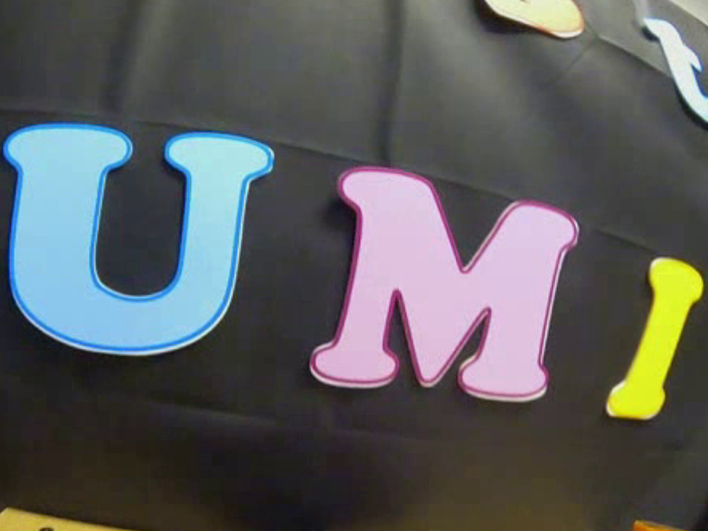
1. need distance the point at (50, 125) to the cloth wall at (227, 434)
20.3 inches
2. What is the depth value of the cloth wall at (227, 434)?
Maybe 24.2 inches.
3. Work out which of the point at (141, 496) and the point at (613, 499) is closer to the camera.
Should be the point at (141, 496).
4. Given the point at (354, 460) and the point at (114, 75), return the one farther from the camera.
That's the point at (354, 460).
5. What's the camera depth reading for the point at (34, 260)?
Roughly 21.2 inches.
